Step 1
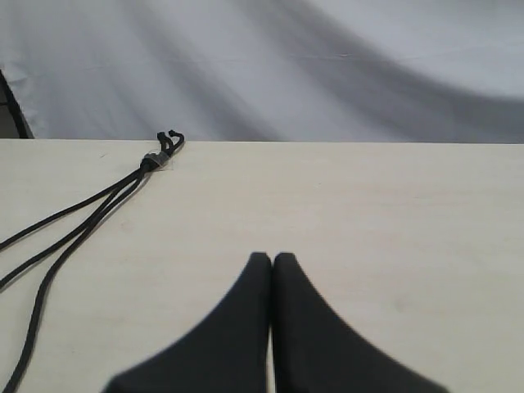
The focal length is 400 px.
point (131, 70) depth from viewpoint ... 108 cm
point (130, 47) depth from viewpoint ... 105 cm
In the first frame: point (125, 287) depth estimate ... 41 cm
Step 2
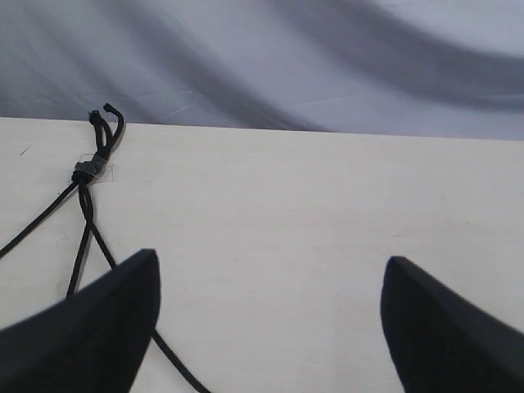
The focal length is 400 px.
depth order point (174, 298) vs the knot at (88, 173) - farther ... the knot at (88, 173)
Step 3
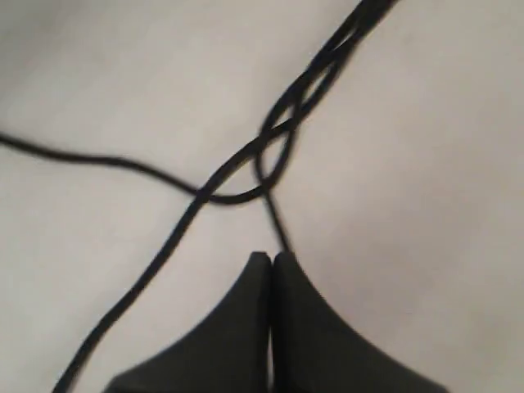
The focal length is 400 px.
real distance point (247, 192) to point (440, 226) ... 13 cm
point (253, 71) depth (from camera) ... 29 cm
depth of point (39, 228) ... 26 cm
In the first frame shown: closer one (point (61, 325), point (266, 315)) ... point (266, 315)
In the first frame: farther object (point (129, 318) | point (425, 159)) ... point (425, 159)
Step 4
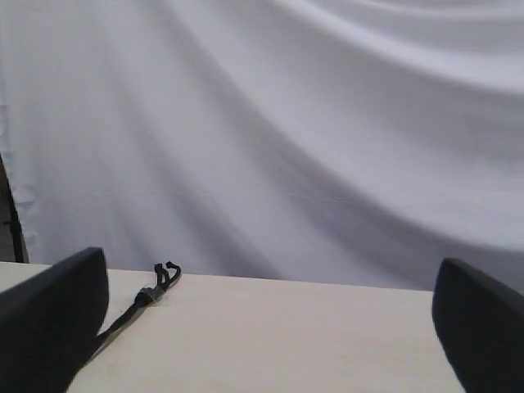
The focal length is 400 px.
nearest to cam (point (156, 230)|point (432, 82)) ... point (432, 82)
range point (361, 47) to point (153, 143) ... 58 cm
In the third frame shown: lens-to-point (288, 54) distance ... 30 cm
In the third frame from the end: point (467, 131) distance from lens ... 93 cm
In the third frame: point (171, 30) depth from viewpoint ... 30 cm
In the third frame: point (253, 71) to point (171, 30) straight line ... 7 cm
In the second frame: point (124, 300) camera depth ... 9 cm
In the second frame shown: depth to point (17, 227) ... 49 cm
